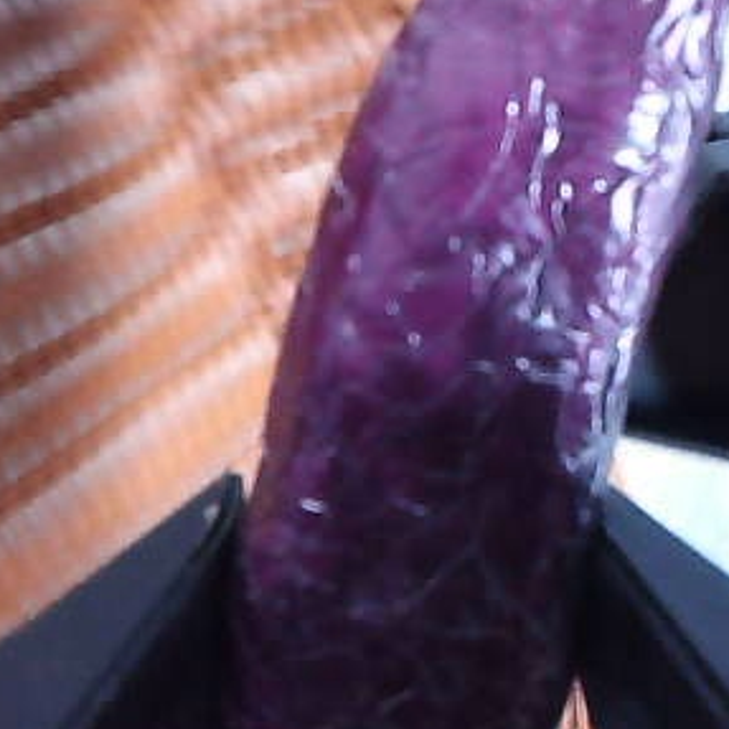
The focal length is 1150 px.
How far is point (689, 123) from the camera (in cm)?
9.9
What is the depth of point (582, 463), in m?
0.099
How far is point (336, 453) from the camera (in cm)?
9.7
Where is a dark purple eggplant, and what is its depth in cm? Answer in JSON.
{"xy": [499, 351], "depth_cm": 9.6}
